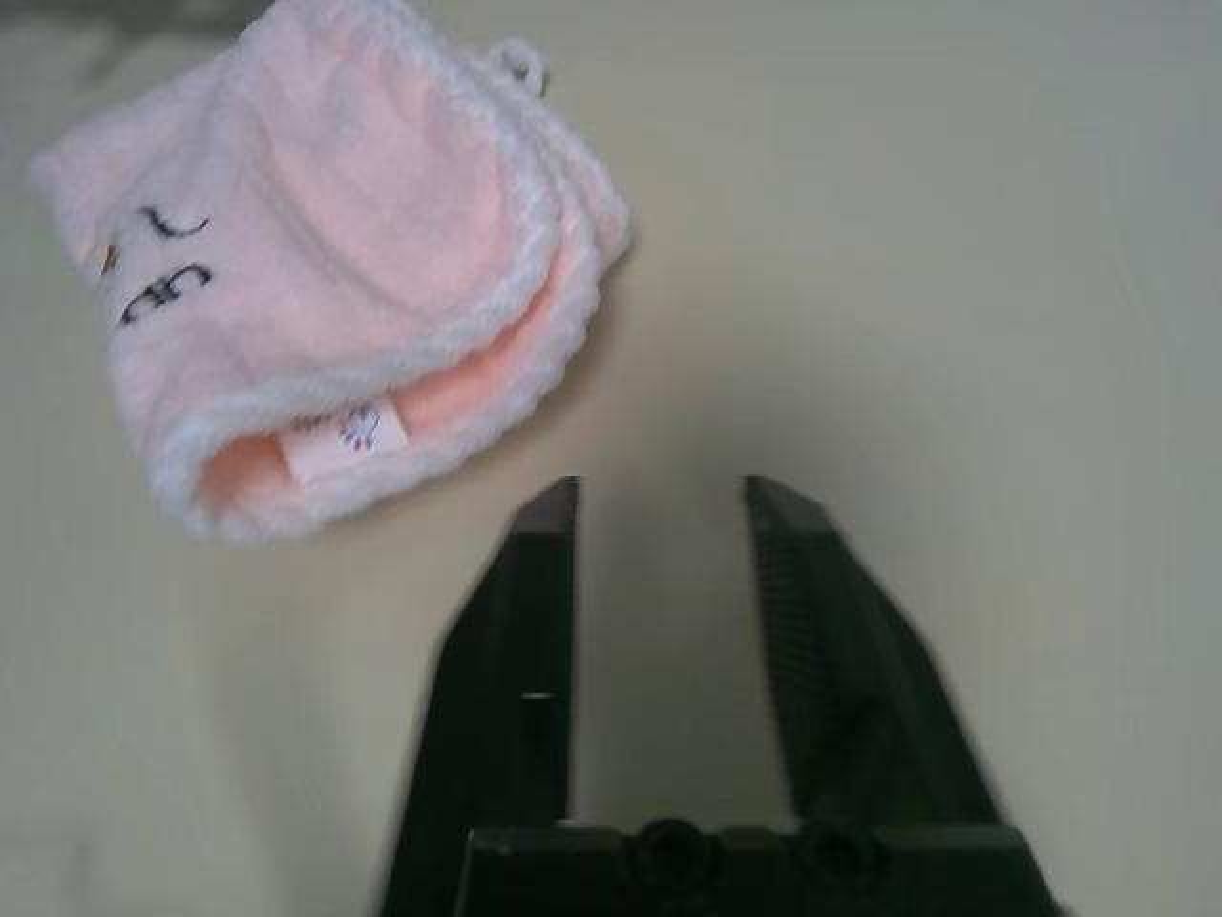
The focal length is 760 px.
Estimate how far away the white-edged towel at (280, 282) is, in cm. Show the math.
Real size: about 12.7 cm
Edges: (112, 379), (562, 121)
Apparent size = sqrt((562 - 112)^2 + (379 - 121)^2) = 519 px
Depth = focal length * real size / apparent size = 760 * 12.7 / 519 = 18.6 cm
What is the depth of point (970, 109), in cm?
20.4
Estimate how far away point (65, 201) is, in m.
0.21
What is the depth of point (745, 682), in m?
0.15
